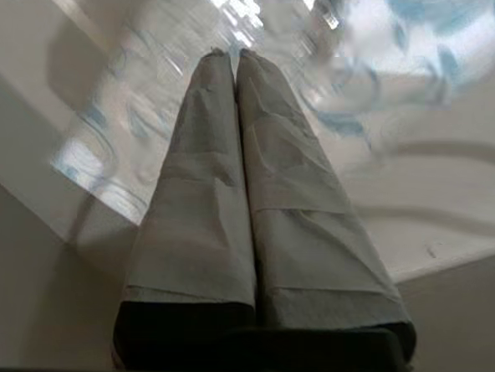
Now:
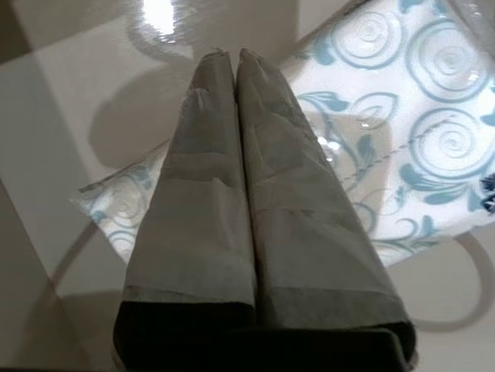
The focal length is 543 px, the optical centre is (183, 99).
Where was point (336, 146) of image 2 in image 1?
[296, 0]
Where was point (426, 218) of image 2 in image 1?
[444, 56]
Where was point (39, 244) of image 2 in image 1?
[43, 213]
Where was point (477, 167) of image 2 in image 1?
out of view
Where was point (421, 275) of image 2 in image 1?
[465, 124]
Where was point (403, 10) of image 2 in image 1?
out of view
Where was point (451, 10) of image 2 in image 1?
out of view
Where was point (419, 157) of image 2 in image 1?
out of view
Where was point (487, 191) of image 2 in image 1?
out of view
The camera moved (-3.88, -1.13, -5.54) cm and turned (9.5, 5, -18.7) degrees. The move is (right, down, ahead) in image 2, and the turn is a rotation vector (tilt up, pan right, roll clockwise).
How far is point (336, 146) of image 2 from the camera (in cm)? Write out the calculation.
Match in image 1: (296, 0)
Lens distortion: small
Corrected for the turn = (296, 0) rotated by (-9.5, -5, 18.7) degrees = (258, 123)
Shift in x = 258 - 336 = -78 px
Pixels from centre = 258 - 183 = 75 px
Depth = (focal length * move right - pixels from centre * move ahead) / shift = (543 * (-3.88) - 75 * (-5.54)) / (-78) = (-2106.84 - (-415.5)) / (-78) = -1691.34 / (-78) = 21.7 cm
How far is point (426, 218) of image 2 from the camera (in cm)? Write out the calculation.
Match in image 1: (444, 56)
Lens distortion: small
Corrected for the turn = (444, 56) rotated by (-9.5, -5, 18.7) degrees = (377, 221)
Shift in x = 377 - 426 = -49 px
Pixels from centre = 377 - 183 = 194 px
Depth = (focal length * move right - pixels from centre * move ahead) / shift = (543 * (-3.88) - 194 * (-5.54)) / (-49) = (-2106.84 - (-1074.76)) / (-49) = -1032.08 / (-49) = 21.1 cm
